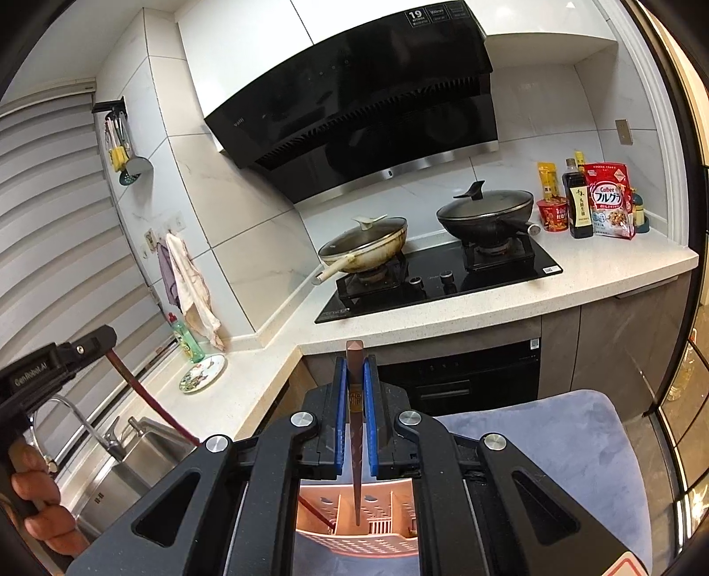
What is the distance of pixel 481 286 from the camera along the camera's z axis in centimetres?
68.9

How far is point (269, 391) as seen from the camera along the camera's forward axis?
0.645 m

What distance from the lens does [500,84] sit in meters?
0.724

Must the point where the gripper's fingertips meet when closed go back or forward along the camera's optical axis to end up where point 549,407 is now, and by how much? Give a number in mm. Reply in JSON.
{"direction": "forward", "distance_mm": 235}

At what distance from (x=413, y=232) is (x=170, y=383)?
1.189 metres

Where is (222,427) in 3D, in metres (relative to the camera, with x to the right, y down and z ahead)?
(-0.320, 0.310, 0.548)

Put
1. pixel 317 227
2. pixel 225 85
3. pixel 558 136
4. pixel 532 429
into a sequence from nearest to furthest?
pixel 532 429 < pixel 225 85 < pixel 558 136 < pixel 317 227

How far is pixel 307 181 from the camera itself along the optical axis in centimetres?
103.4

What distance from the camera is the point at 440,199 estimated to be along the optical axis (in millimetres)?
1044

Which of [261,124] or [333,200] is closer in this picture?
[261,124]

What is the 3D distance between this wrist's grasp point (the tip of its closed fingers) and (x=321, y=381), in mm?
782

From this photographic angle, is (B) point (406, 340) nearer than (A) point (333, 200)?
Yes

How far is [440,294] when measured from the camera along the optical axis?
2.413 ft

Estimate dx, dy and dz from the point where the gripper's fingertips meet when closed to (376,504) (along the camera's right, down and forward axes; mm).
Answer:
(25, 222, 141)

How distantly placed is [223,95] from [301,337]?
2.819 feet

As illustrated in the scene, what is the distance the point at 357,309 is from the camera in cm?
84.3

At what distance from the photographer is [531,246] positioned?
0.695 metres

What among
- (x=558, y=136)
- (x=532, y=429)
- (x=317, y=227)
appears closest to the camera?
(x=532, y=429)

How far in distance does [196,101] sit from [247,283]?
2.378 feet

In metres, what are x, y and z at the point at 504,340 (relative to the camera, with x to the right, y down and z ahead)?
(0.378, 0.109, 0.624)

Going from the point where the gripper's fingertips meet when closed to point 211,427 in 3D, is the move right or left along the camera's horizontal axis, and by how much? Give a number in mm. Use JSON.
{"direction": "left", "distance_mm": 360}

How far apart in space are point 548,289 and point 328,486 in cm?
62.3

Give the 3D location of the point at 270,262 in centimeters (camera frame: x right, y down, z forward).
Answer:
(-31.7, -13.2, 97.9)

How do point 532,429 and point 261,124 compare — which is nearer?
point 532,429

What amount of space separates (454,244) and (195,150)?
1.010 m

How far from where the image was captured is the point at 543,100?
27.39 inches

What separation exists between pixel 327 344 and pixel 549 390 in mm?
699
